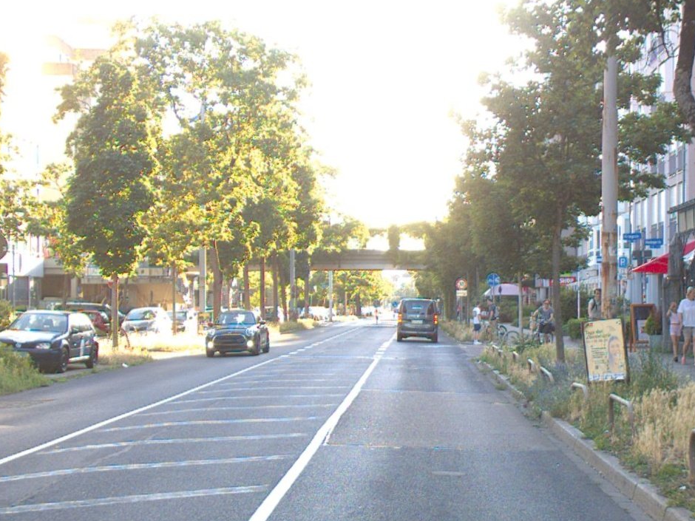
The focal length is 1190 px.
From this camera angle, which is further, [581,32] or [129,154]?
[129,154]

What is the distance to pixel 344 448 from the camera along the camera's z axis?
13.2m

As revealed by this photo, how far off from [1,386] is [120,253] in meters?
12.4

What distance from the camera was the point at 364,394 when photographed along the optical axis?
2183cm

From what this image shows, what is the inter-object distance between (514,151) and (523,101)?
1.29 metres

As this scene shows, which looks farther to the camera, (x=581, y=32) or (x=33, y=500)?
(x=581, y=32)

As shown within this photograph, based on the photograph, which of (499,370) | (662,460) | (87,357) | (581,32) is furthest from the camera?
(87,357)

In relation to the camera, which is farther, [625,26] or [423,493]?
[625,26]

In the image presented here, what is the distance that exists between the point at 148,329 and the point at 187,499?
4158 cm

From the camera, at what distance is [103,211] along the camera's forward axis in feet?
117

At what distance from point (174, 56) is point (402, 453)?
44635mm

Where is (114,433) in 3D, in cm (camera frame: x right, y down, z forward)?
(-284, 202, 1485)

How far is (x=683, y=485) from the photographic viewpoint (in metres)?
9.25

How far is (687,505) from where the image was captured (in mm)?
8558

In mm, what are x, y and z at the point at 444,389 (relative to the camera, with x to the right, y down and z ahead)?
(1916, 2430, 23388)

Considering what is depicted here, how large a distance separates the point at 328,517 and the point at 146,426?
6.92 metres

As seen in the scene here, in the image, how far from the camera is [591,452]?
12.7m

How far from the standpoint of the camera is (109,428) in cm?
1538

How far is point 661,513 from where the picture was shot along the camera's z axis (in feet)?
29.2

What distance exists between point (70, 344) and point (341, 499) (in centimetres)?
2129

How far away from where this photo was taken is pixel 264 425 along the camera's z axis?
15734mm

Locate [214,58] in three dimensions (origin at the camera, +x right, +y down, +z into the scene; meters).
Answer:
(-6.37, -9.25, 58.78)

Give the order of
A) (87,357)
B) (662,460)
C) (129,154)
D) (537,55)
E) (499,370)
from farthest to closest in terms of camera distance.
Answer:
(129,154) → (87,357) → (499,370) → (537,55) → (662,460)
